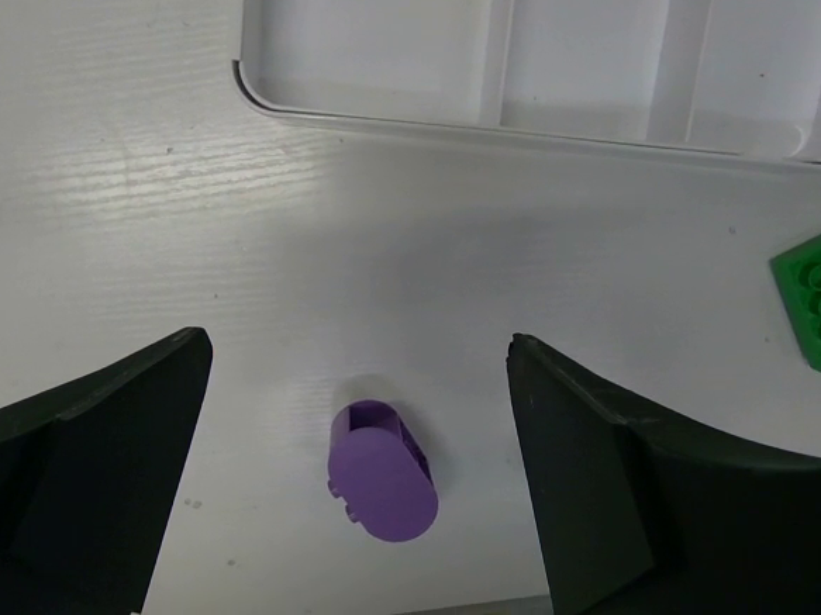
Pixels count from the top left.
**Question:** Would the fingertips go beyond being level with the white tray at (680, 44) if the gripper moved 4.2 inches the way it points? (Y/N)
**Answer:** N

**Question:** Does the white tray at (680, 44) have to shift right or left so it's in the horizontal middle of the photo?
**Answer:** left

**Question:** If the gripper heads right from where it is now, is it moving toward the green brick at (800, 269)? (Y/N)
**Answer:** Y

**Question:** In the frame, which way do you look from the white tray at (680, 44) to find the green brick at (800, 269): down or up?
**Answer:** down

